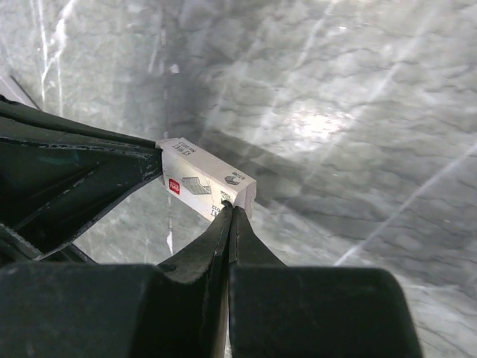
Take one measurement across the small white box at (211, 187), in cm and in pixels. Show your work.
Physical size ≈ 5.9 cm
Edges: (161, 159), (252, 211)
Size in pixels = √((252 − 161)² + (211 − 159)²) = 105 px
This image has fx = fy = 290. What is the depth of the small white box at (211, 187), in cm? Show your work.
Depth = focal length × physical size / size in pixels = 290 × 5.9 / 105 = 16.3 cm
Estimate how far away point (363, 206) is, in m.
0.14
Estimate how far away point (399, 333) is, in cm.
2.9
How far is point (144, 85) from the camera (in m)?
0.19
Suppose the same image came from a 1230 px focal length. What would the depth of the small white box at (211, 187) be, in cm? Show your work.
Depth = focal length × physical size / size in pixels = 1230 × 5.9 / 105 = 69.1 cm
